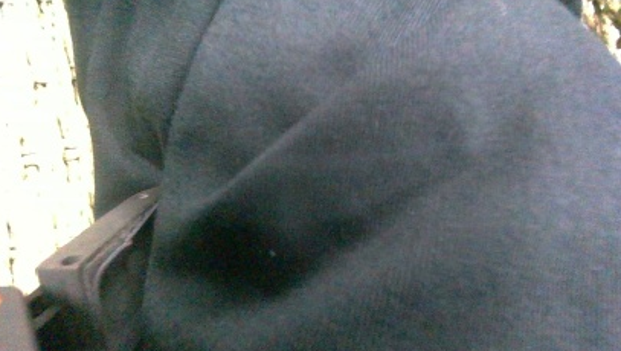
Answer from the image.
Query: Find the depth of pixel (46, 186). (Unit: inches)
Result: About 3.6 in.
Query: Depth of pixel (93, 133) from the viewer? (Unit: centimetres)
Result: About 9.2 cm.
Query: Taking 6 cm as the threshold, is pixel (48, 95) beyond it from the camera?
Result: Yep.
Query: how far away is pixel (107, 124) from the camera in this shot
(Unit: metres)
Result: About 0.086 m.
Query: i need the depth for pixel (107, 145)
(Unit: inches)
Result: About 3.4 in.
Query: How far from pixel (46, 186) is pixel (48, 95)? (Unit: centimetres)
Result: About 2.7 cm.
